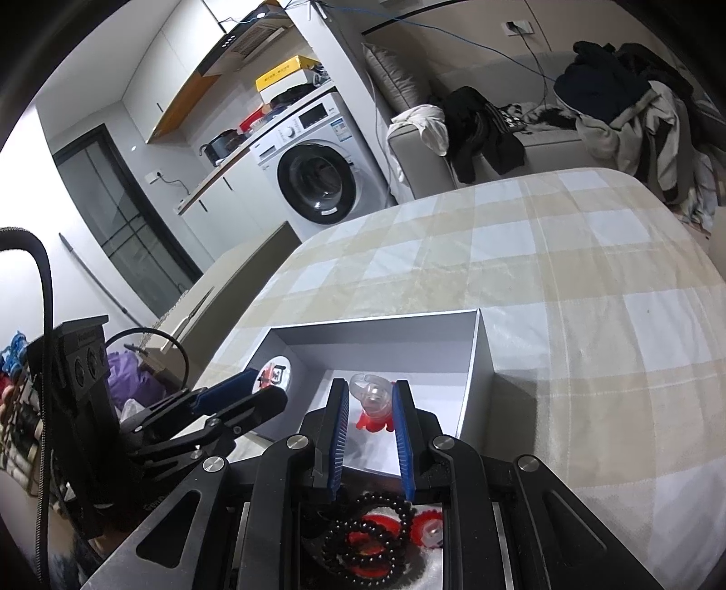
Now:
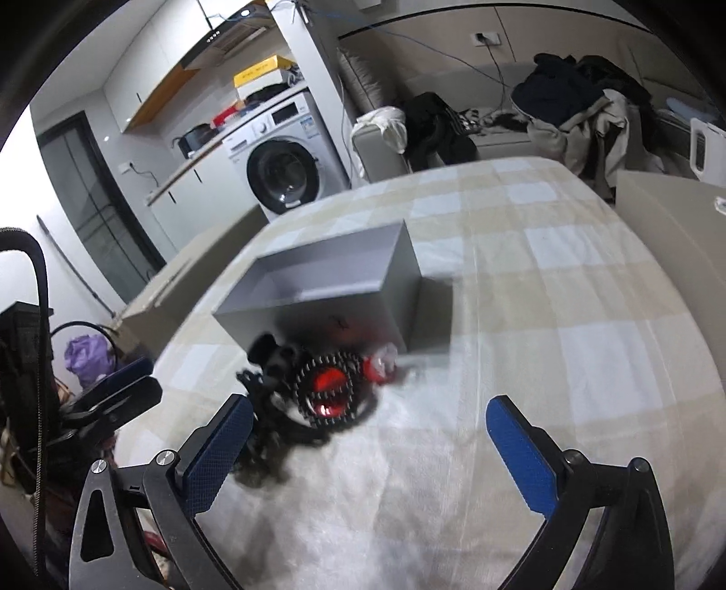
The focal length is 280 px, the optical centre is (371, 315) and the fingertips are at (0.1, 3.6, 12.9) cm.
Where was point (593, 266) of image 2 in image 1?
[701, 365]
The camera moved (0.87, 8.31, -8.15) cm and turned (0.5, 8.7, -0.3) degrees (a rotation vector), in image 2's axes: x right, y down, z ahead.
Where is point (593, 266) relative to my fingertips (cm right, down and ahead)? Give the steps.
Same point in image 1: (701, 365)
Lens distortion: too large to triangulate
Estimated depth ≈ 19.9 cm
Right of the camera ≈ 20.8 cm
Down from the camera ≈ -4.6 cm
Offset = (right, down, depth) − fingertips = (20.8, -4.6, 19.9) − (0.1, 3.6, 12.9) = (20.7, -8.2, 7.0) cm
Between the fingers? no
